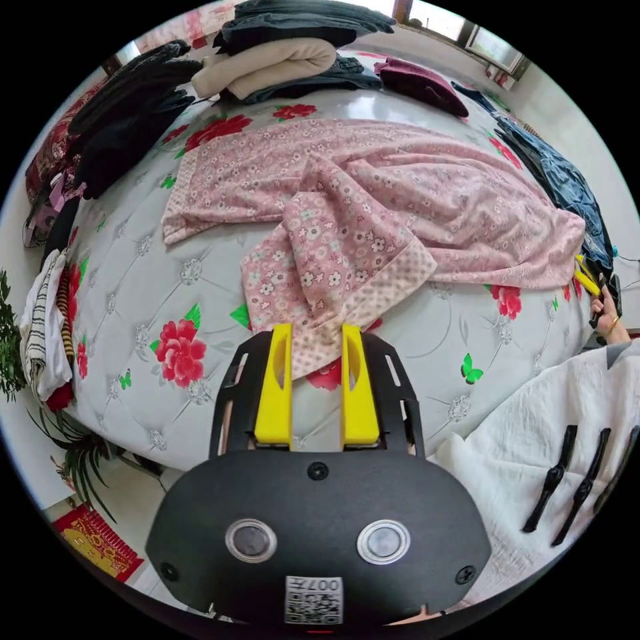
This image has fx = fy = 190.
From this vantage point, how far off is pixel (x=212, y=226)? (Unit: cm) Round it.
19 centimeters
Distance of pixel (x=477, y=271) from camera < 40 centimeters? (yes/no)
Yes
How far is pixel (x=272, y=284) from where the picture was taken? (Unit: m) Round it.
0.19 meters
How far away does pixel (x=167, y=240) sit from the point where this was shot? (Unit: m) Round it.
0.19 meters
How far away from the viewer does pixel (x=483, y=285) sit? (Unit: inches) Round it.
7 inches
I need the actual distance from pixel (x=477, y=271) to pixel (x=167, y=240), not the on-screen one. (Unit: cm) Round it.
41 centimeters
